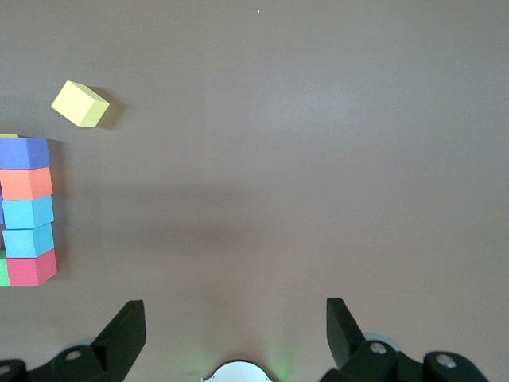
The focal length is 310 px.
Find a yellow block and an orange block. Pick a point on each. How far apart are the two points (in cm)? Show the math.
Yellow block: at (76, 103), depth ~ 57.2 cm
Orange block: at (21, 185), depth ~ 60.0 cm
Gap across the image ~ 19.7 cm
Depth gap = 60.0 - 57.2 = 2.8 cm
Straight-line distance = sqrt(gap across the image**2 + depth gap**2) = sqrt(19.7**2 + 2.8**2) = 19.9 cm
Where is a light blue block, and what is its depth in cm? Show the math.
Location: (24, 243)
Opposite edges: (27, 229), (31, 257)
Size in pixels = sqrt((31 - 27)**2 + (257 - 229)**2) = 28 px
Actual size ~ 5.9 cm
Depth = focal length * actual size / size in pixels = 310 * 5.9 / 28 = 65.3 cm
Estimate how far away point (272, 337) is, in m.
0.719
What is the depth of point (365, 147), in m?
0.643
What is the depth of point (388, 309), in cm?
70.5
